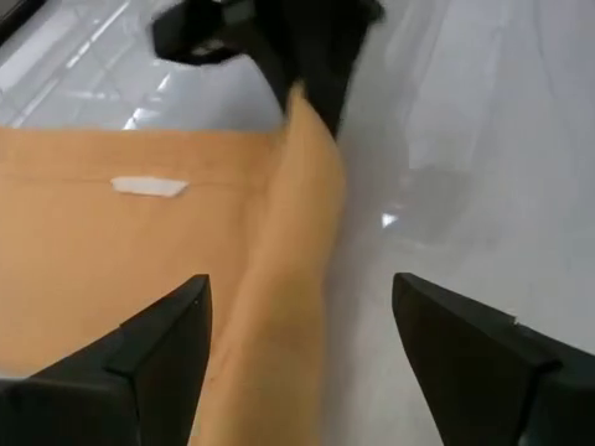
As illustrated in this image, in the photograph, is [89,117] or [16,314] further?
[89,117]

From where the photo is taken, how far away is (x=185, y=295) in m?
0.09

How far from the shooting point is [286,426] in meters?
0.17

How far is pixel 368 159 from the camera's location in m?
0.25

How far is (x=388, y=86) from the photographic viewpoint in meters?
0.28

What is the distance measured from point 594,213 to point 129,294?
24.4cm

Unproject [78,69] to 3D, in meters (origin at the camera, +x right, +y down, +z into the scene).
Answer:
(-0.229, -0.160, 0.401)

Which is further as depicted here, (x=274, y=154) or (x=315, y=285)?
(x=274, y=154)

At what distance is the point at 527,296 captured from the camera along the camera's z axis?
18.4 centimetres

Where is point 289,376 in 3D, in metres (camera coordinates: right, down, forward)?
(-0.004, 0.068, 0.178)

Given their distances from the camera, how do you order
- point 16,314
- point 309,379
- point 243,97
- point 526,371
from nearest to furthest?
point 526,371
point 309,379
point 16,314
point 243,97

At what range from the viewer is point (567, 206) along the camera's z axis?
8.03 inches

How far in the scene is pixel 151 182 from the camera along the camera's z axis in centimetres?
27.8

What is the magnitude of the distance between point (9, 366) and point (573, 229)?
308 mm

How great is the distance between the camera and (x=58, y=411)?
0.130 ft

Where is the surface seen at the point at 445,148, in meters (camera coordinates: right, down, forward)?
(0.085, -0.043, 0.240)

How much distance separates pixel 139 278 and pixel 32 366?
0.251 feet

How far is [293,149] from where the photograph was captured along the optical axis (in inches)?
8.04

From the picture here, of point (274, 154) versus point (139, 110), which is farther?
point (139, 110)

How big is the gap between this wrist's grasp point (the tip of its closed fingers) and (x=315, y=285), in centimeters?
8.7

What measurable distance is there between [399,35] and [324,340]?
0.24 m

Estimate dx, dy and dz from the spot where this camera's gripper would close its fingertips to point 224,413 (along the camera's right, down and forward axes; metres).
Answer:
(-0.032, 0.062, 0.061)

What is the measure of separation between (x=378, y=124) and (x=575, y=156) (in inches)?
4.15

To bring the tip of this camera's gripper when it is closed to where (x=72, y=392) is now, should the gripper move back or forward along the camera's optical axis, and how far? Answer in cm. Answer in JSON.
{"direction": "back", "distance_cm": 6.8}

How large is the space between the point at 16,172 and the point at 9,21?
328 mm

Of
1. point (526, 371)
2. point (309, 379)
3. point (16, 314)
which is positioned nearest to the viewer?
point (526, 371)

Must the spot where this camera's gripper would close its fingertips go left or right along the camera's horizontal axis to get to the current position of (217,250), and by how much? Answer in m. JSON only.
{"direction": "left", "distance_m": 0.048}
